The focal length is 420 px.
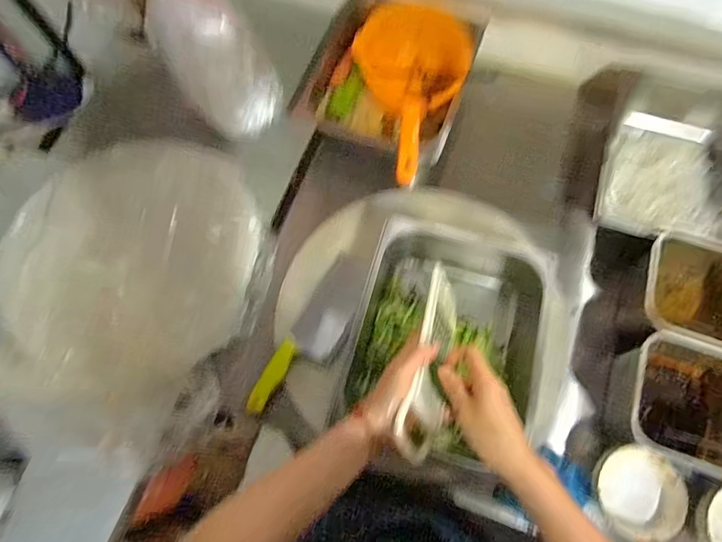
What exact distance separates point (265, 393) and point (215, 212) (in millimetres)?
295

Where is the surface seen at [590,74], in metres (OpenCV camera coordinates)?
(0.437, -0.372, 0.784)

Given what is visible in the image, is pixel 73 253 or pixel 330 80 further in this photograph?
pixel 330 80

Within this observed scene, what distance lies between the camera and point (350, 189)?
869 mm

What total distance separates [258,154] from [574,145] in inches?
23.79

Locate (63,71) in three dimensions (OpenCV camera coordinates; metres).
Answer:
(-0.573, -0.385, 0.849)

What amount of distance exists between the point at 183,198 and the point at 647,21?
2.754ft

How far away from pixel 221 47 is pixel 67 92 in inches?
16.65

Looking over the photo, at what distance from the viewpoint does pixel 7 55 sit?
2.665ft

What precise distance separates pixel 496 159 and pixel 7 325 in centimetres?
88.4

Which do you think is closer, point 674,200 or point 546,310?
point 546,310

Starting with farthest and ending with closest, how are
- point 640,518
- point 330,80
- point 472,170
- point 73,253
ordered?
point 472,170 → point 330,80 → point 73,253 → point 640,518

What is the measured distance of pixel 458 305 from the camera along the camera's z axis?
27.05 inches

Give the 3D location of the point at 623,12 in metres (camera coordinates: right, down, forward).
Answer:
(0.456, -0.447, 0.712)

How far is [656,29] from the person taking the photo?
705mm

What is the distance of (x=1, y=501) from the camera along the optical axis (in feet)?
1.91

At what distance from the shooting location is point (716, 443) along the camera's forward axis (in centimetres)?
55.6

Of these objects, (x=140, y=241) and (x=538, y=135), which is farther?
(x=538, y=135)

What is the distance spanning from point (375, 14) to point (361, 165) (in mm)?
272

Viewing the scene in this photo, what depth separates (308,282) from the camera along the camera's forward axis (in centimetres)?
72.8

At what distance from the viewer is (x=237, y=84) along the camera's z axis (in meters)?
0.69

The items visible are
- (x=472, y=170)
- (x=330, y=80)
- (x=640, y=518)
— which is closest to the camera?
(x=640, y=518)

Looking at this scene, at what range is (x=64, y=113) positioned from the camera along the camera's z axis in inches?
33.46
